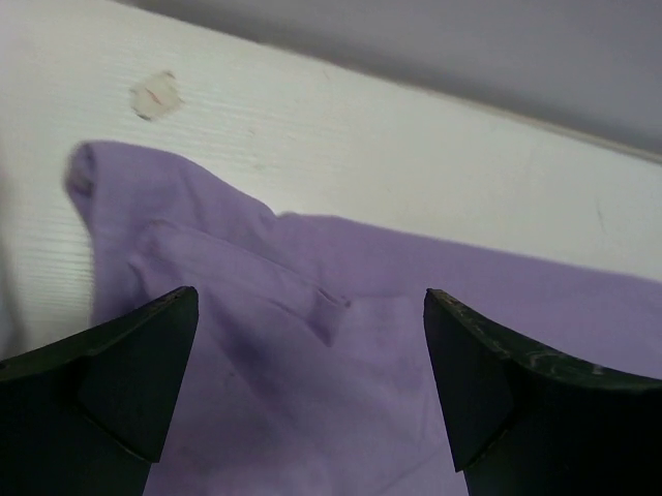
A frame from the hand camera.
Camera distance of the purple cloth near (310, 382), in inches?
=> Looks like 9.6 in.
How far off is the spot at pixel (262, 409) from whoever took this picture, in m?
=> It's 0.231 m away.
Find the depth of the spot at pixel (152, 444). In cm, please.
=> Approximately 11.3 cm.
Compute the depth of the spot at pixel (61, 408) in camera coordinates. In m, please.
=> I'd estimate 0.074 m.
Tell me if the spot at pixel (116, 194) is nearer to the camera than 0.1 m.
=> No.
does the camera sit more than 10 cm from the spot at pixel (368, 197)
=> Yes.
